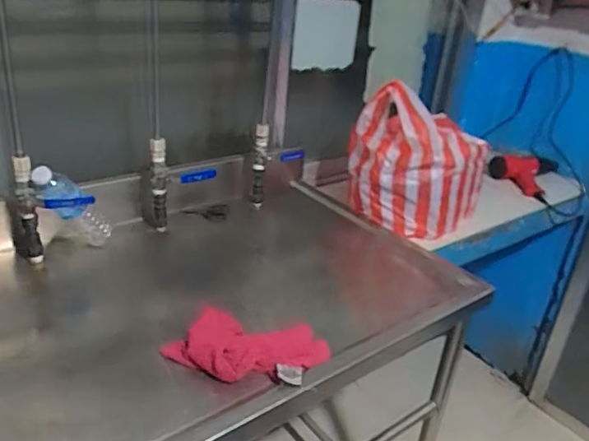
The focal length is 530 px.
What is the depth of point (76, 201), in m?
0.960
